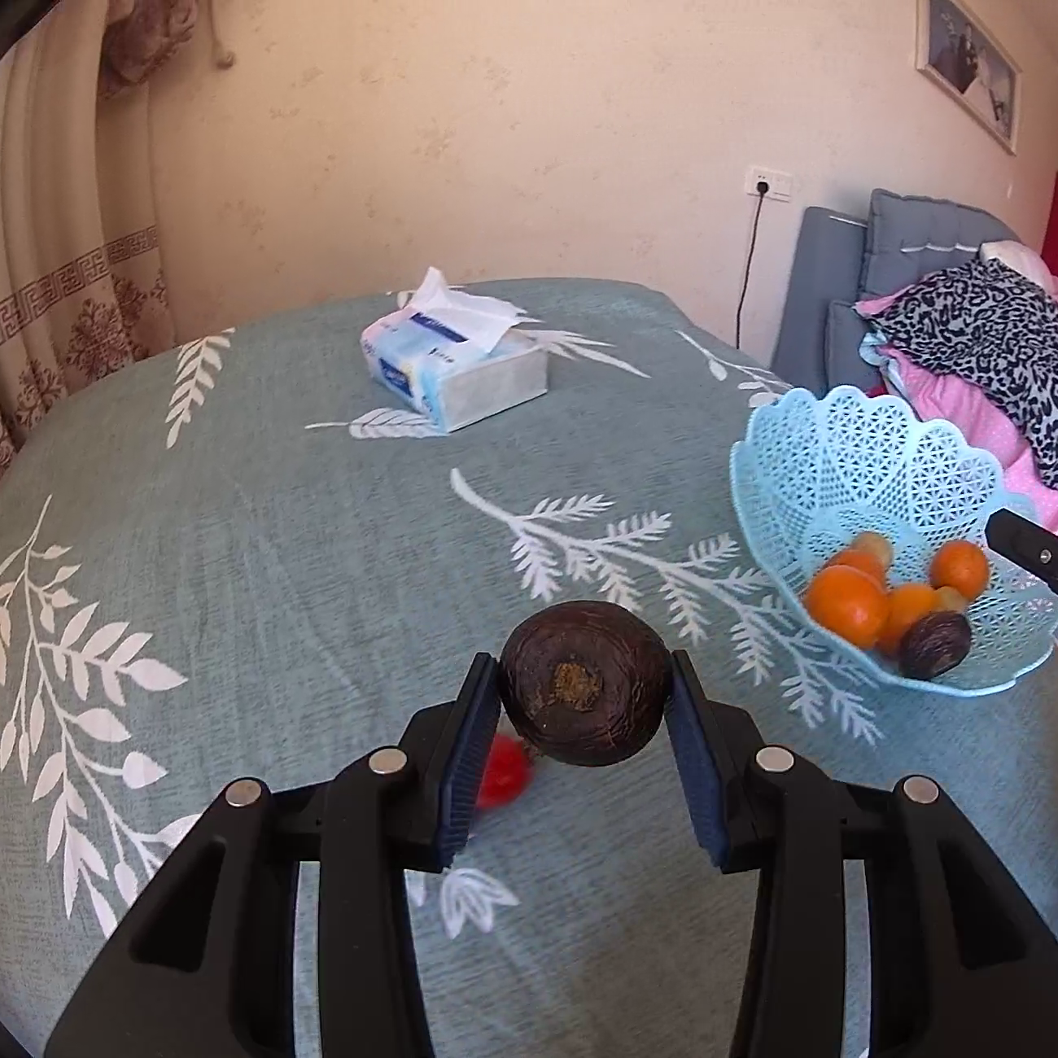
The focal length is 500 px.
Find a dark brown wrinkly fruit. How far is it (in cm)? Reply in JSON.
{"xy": [583, 670], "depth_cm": 11.5}
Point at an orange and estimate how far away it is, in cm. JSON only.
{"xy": [845, 601], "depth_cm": 18.8}
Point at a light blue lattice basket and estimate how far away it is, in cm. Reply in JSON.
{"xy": [819, 472], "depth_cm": 29.8}
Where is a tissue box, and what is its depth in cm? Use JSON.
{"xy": [456, 383], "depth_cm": 30.4}
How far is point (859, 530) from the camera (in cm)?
27.9
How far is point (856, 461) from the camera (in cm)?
29.9
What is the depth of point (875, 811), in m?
0.062
